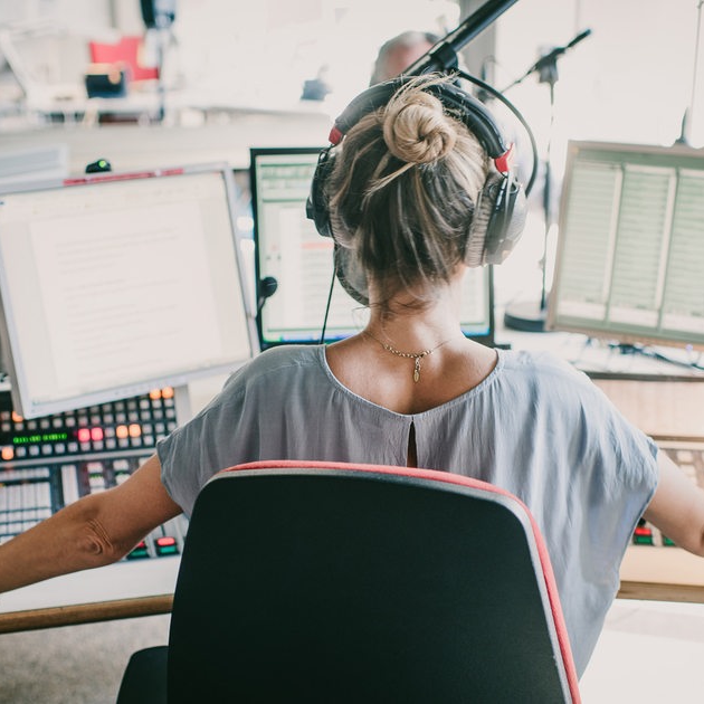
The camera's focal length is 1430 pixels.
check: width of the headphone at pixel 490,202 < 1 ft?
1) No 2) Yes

2

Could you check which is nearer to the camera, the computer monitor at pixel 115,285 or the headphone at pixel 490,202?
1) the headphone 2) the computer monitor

1

